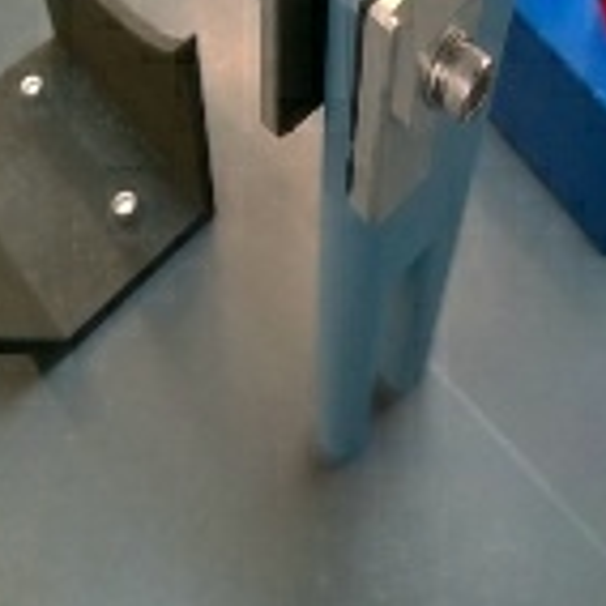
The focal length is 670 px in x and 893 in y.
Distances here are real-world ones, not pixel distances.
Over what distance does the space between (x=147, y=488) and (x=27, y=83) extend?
163 millimetres

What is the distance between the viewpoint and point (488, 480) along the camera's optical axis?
24.7cm

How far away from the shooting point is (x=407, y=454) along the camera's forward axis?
0.822ft

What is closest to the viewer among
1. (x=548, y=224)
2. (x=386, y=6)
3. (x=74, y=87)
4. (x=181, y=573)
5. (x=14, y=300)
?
(x=386, y=6)

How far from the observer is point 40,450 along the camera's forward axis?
24.9 cm

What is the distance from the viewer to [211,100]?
326 millimetres

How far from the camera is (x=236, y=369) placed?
0.26 meters

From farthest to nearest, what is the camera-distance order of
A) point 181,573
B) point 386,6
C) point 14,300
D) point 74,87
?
point 74,87
point 14,300
point 181,573
point 386,6

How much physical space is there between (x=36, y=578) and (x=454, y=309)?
17.5 cm

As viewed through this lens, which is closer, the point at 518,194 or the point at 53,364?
the point at 53,364

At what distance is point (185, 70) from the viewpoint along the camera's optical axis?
0.787 feet

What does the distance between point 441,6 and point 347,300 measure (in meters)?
0.09

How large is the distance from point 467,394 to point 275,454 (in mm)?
77

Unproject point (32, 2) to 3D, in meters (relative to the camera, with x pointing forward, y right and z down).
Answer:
(0.355, -0.147, -0.122)

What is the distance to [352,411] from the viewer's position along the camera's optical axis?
0.755 feet

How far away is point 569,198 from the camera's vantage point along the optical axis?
0.963ft

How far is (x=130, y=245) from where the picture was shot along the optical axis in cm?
28.0

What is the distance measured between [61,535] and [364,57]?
0.17 m

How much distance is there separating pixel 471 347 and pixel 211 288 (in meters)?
0.11

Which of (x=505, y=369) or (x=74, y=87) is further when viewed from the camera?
(x=74, y=87)

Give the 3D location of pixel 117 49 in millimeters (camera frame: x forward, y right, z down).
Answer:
(277, -78, -80)

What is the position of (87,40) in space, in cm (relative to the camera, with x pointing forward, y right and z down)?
(29.9, -9.8, -8.9)

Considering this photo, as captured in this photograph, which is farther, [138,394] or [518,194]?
[518,194]
